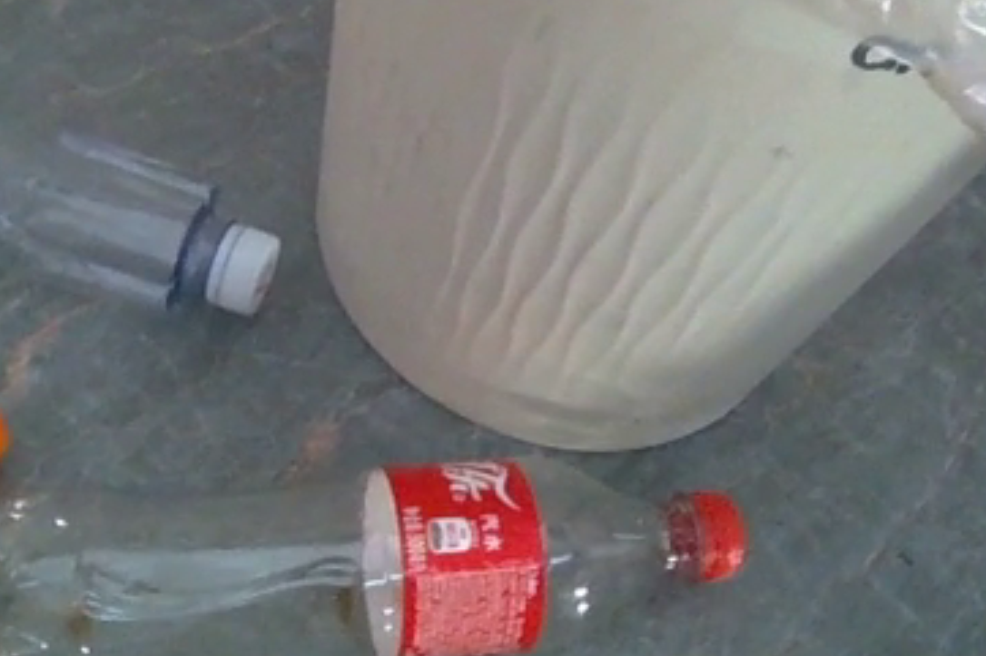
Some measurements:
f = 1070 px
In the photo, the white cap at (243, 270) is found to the left of the gripper.
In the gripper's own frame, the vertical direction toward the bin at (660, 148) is down.
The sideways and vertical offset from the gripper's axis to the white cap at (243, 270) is 9 centimeters to the left and 12 centimeters down.
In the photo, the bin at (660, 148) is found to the right of the gripper.
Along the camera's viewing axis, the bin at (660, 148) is 28 centimeters out.
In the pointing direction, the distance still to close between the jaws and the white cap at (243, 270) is 27 centimeters.
